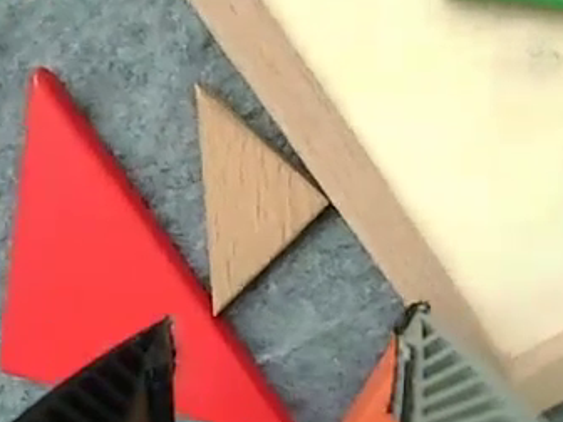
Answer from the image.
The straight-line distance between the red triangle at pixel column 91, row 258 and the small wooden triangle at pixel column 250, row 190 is 0.037 metres.
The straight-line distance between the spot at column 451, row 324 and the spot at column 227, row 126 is 0.061 metres.
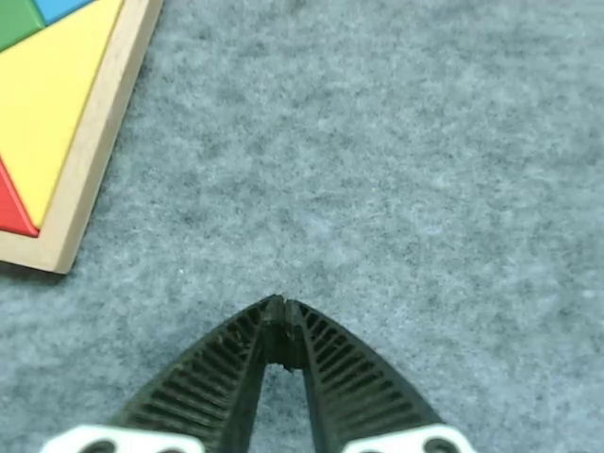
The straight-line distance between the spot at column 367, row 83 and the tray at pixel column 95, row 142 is 0.098 metres.
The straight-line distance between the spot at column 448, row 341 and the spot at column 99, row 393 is 0.113 metres.
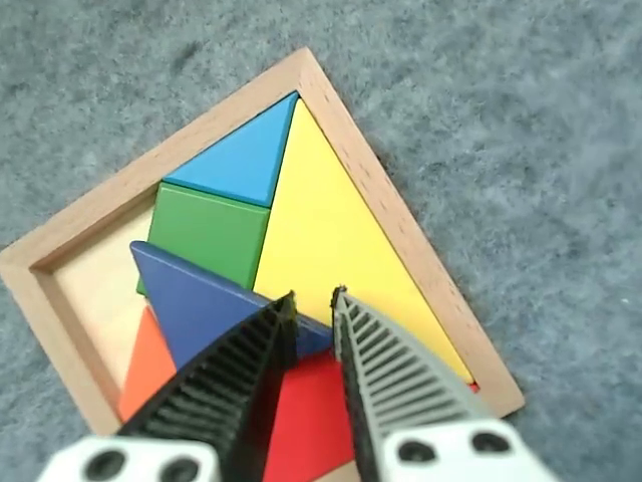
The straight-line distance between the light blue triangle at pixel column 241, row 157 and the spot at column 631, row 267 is 0.116 metres.
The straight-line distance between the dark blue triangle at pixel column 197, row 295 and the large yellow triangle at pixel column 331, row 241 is 0.042 metres.
